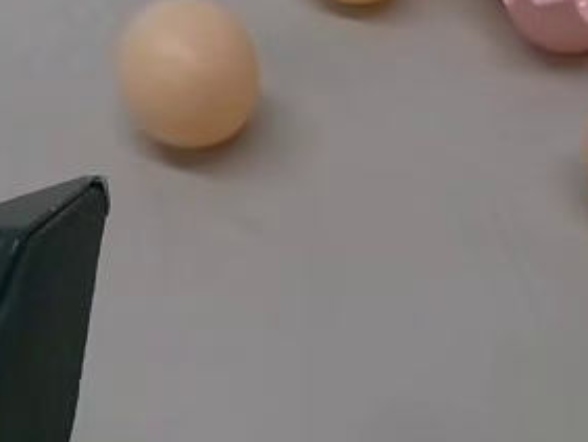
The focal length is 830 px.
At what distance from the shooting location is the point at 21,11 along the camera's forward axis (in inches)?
11.23

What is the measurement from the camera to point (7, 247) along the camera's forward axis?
0.07m

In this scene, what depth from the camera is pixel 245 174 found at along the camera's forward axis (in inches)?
8.73

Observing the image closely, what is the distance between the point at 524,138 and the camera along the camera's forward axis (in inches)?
9.18

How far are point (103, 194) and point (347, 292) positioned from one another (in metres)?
0.10

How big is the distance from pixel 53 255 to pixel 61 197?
1.0 cm

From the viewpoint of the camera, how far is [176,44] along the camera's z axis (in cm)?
21.0

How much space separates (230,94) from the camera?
0.21 metres

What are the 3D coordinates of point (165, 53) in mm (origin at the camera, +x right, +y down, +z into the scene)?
(-33, -43, 210)

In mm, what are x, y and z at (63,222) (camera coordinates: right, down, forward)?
(-24, 0, 85)

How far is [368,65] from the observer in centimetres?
26.1

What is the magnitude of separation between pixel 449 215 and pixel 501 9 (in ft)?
0.38

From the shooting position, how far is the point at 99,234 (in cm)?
10.1

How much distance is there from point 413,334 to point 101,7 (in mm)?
175

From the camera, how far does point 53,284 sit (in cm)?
8.1

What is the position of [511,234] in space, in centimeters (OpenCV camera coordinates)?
(5.4, 0.3, 20.5)
